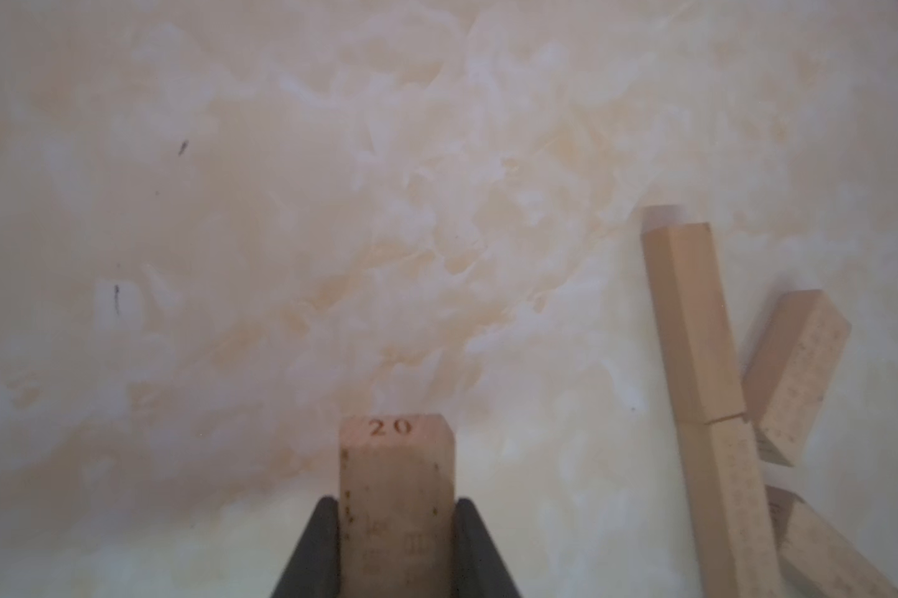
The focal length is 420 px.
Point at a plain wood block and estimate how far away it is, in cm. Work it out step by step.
Pixel: (796, 356)
Edges: (759, 450), (822, 291)
Size in pixels = sqrt((822 - 759)^2 + (450 - 291)^2) = 171 px
Real size: about 7.8 cm
Distance from the camera = focal length * real size / size in pixels = 420 * 7.8 / 171 = 19.2 cm
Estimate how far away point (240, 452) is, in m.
0.127
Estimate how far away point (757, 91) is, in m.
0.222
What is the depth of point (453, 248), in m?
0.157
